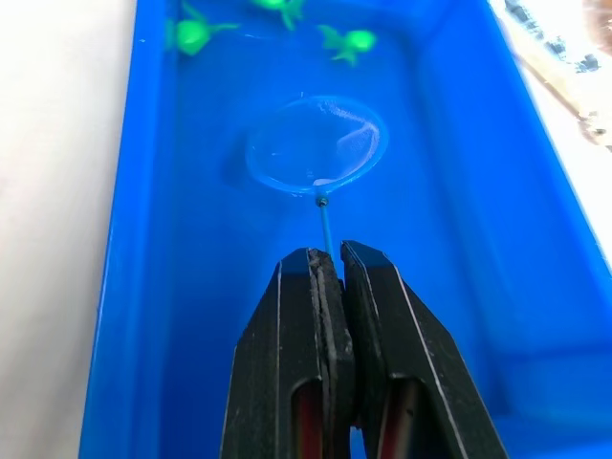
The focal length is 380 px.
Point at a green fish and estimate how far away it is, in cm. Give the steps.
Pixel: (358, 40)
Endpoints: (324, 43), (371, 49)
Apparent size = √((371 - 324)² + (49 - 43)²) = 47 px
Physical size ≈ 3.1 cm
Distance from the camera = focal length × physical size / apparent size = 380 × 3.1 / 47 = 25.1 cm
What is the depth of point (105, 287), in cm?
9.8
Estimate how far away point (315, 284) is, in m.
0.072
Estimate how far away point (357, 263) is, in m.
0.076
